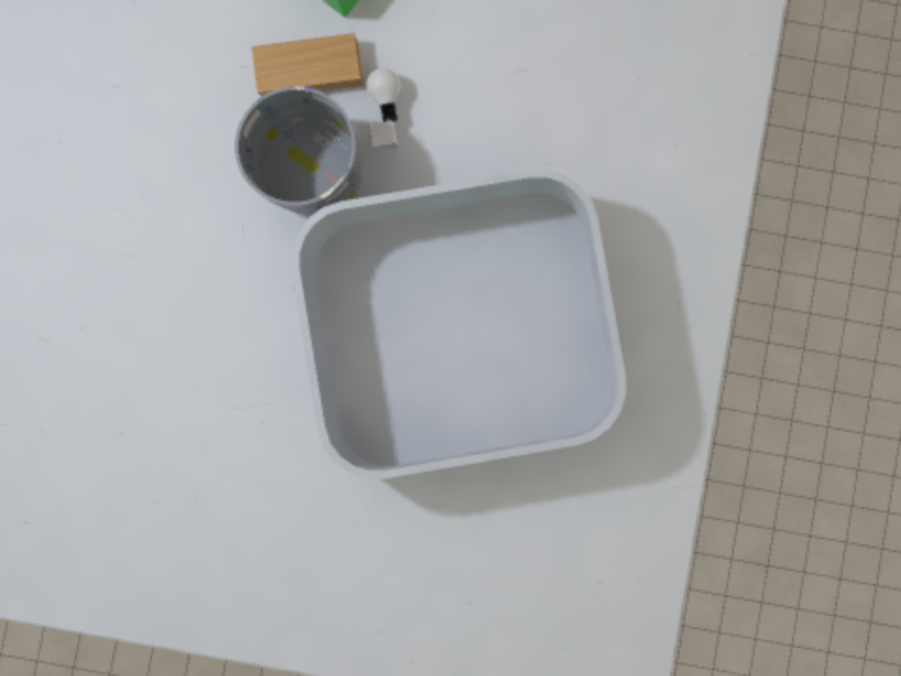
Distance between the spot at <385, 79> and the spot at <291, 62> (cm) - 7 centimetres
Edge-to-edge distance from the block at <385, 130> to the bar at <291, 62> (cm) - 3 centimetres
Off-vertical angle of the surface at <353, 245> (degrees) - 90 degrees
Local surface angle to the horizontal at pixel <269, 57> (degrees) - 0 degrees
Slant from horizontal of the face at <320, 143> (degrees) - 0 degrees
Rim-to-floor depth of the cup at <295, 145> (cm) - 7 centimetres
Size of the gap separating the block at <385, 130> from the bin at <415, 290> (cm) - 5 centimetres
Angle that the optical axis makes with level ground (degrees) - 85 degrees
